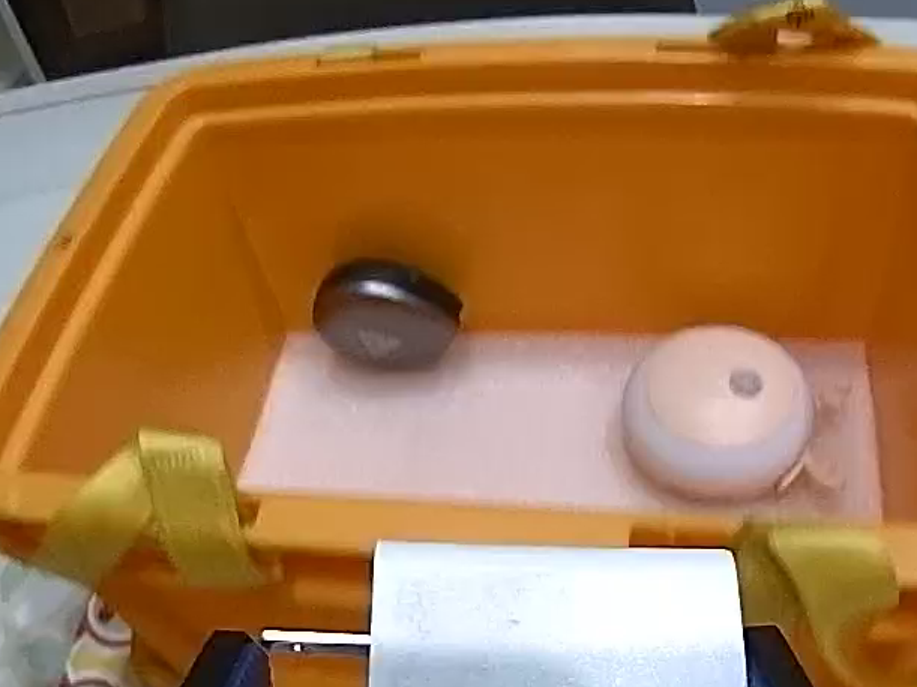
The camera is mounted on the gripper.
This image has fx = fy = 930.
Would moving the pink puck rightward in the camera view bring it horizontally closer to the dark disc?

No.

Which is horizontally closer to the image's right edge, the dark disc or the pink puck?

The pink puck.

